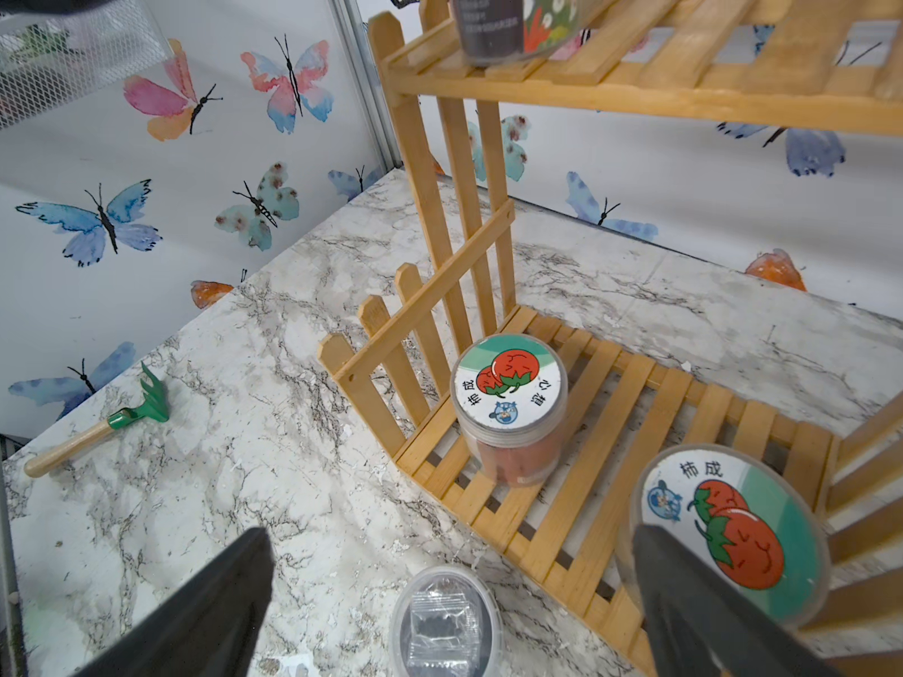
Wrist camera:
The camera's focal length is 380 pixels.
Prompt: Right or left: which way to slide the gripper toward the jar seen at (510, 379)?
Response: right

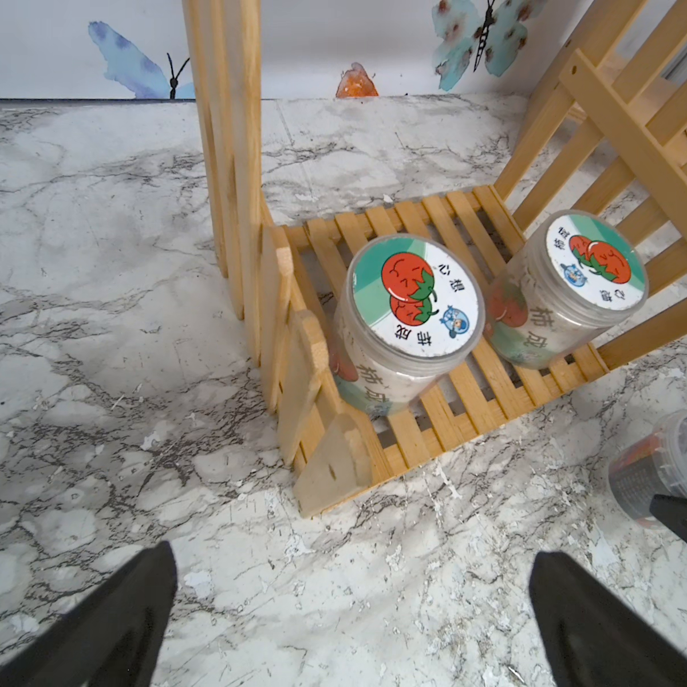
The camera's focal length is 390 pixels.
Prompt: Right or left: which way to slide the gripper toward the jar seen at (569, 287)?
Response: right

